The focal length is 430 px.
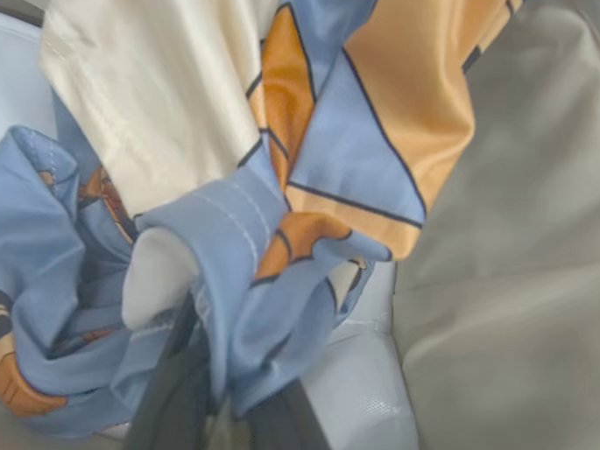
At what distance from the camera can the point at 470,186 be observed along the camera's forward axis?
0.195 metres

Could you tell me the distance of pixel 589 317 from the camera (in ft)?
0.492

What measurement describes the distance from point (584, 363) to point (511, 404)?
0.028m

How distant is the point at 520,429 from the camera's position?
153 millimetres

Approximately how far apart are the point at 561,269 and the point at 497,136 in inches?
2.25

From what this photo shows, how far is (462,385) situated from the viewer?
0.573 ft

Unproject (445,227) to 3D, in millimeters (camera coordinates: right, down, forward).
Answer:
(65, 1, 203)

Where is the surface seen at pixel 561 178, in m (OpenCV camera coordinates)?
(0.092, -0.016, 0.165)

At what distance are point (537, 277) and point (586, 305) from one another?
19 mm

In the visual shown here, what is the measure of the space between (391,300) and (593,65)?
12.2 centimetres

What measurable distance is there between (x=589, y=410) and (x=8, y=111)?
0.249 metres

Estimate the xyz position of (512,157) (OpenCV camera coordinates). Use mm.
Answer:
(83, -26, 180)

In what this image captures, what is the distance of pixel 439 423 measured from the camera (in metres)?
0.179

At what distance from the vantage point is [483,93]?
0.611 feet

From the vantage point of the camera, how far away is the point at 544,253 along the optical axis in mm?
168

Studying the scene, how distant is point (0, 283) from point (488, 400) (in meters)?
0.186

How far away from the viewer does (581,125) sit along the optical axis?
0.158m

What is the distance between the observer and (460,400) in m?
0.174
